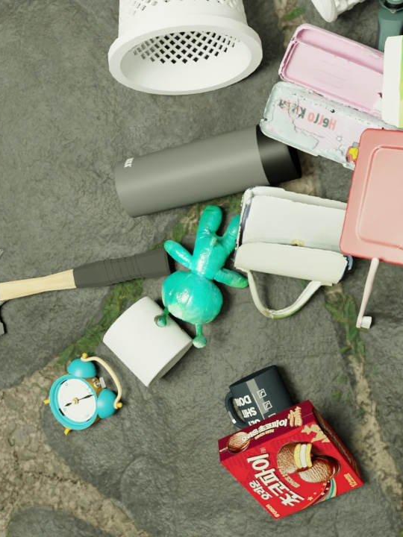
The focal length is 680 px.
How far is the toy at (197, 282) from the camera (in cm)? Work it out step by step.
Endpoints: (214, 205), (195, 347)
Physical span ~ 19.6 cm
Span in pixels = sqrt((214 - 195)**2 + (347 - 205)**2) = 143 px
Distance from the camera = focal length * physical span / span in pixels = 680 * 19.6 / 143 = 93.2 cm
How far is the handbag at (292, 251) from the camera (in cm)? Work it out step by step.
Endpoints: (276, 187), (276, 319)
Physical span ~ 17.3 cm
Span in pixels = 319 - 187 = 132 px
Distance from the camera = focal length * physical span / span in pixels = 680 * 17.3 / 132 = 89.1 cm
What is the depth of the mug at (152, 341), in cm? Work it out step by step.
Endpoints: (122, 314), (173, 366)
Physical span ~ 10.4 cm
Span in pixels = sqrt((173 - 122)**2 + (366 - 314)**2) = 73 px
Distance from the camera = focal length * physical span / span in pixels = 680 * 10.4 / 73 = 96.9 cm
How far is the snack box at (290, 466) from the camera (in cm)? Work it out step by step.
Endpoints: (240, 484), (339, 439)
Physical span ~ 14.3 cm
Span in pixels = sqrt((339 - 240)**2 + (484 - 439)**2) = 109 px
Distance from the camera = focal length * physical span / span in pixels = 680 * 14.3 / 109 = 89.2 cm
